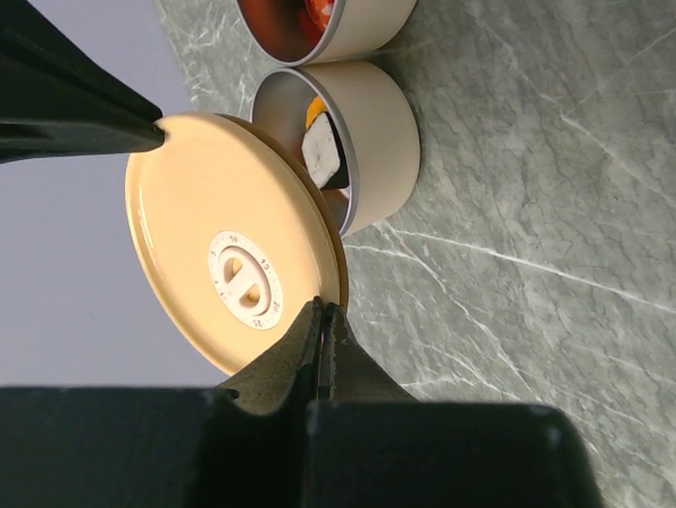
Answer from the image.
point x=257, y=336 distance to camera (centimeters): 18.6
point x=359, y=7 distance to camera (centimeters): 22.2
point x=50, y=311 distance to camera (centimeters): 47.3
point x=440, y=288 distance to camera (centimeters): 32.4
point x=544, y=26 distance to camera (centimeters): 20.5
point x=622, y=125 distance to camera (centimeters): 19.4
